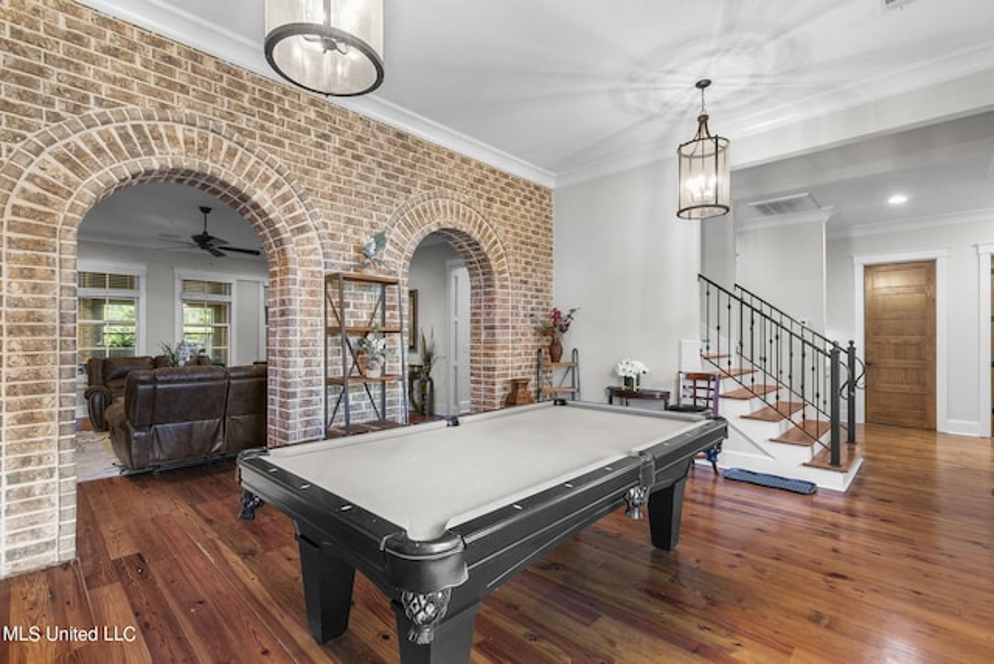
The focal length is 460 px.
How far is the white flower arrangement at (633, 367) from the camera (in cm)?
449.2
